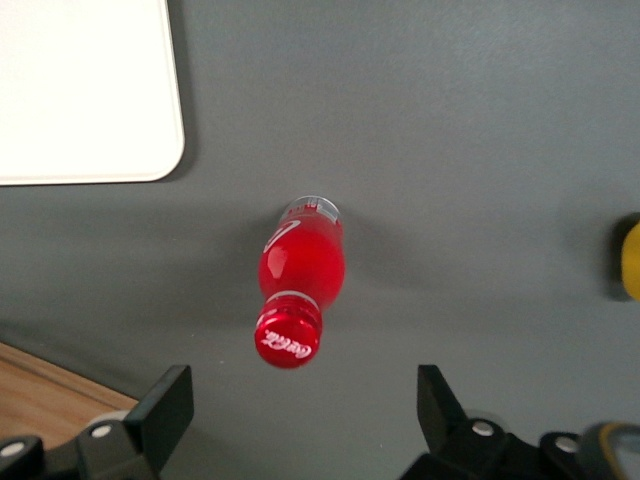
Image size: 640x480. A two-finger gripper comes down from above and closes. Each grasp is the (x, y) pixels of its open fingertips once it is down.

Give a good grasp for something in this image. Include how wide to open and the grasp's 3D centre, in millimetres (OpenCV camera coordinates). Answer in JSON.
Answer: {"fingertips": [[239, 299], [343, 315]], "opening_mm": 50, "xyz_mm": [-16, 32, 183]}

